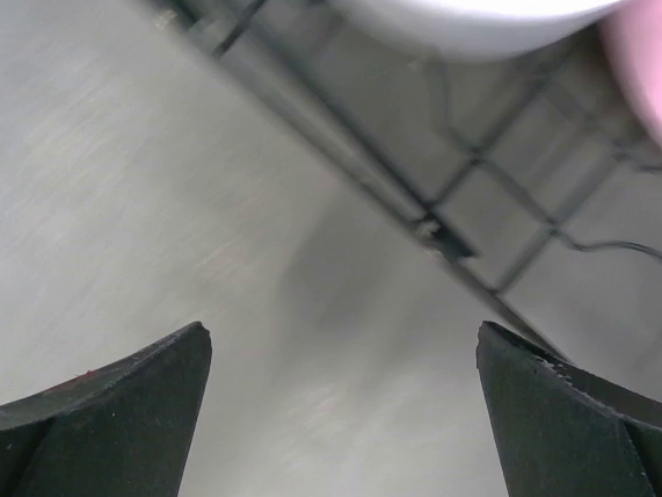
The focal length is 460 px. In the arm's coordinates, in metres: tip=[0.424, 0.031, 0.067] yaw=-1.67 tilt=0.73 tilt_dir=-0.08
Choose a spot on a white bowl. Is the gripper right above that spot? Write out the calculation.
White bowl: pixel (482, 11)
Spot straight below the gripper: (347, 298)
Error right in the image ~ 0.038 m
Error up in the image ~ 0.094 m
Image right, in the arm's axes = (cos(yaw), sin(yaw)) = (cos(-1.67), sin(-1.67)) = (-0.099, -0.995)
Image up, in the arm's axes = (-sin(yaw), cos(yaw)) = (0.995, -0.099)
Move = error right * image right + error up * image up = 0.038 * (-0.099, -0.995) + 0.094 * (0.995, -0.099) = (0.090, -0.047) m
New position = tip + move = (0.424, 0.031) + (0.090, -0.047) = (0.514, -0.016) m
Distance to move = sqrt(0.090**2 + (-0.047)**2) = 0.102 m
Lined up (within 0.02 m)? 0.102 >= 0.02, so no
